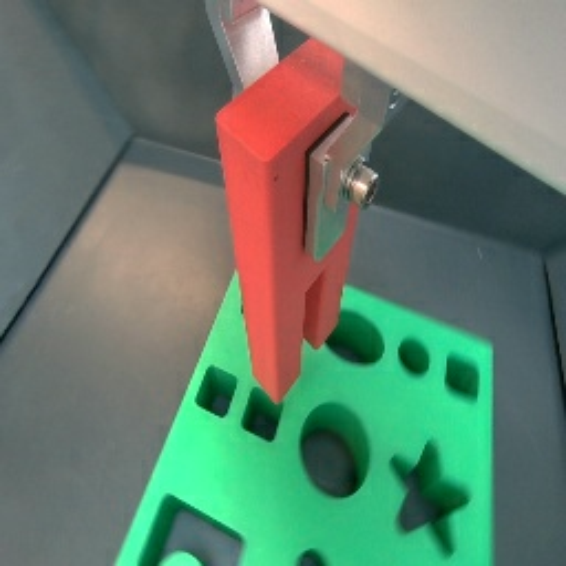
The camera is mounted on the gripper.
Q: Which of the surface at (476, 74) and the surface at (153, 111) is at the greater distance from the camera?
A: surface at (153, 111)
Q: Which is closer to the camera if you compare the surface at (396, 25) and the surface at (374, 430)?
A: surface at (396, 25)
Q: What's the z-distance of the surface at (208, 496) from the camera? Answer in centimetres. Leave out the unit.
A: 23.8
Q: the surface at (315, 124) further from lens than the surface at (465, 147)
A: No
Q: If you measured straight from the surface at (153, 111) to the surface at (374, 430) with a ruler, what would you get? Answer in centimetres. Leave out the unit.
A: 39.5
